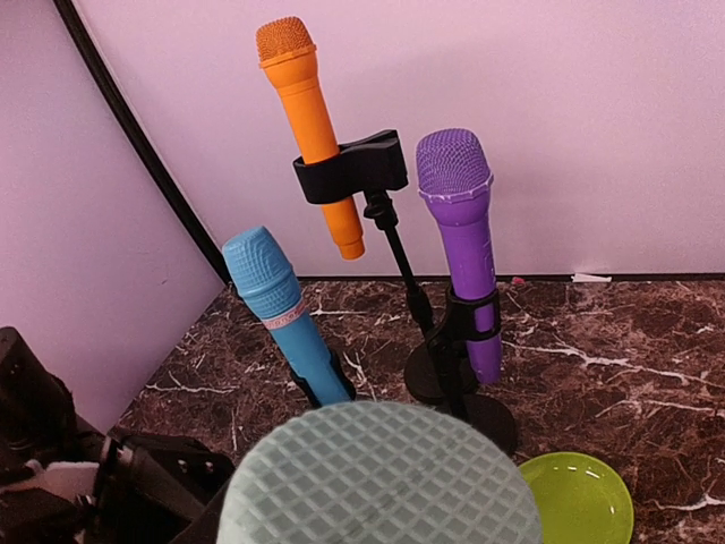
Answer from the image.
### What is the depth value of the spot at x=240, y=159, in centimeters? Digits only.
71

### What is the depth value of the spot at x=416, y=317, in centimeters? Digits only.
43

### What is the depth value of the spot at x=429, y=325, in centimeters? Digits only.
44

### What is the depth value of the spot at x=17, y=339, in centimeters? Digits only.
16

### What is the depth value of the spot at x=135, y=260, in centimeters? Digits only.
81

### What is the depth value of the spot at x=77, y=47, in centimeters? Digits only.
63

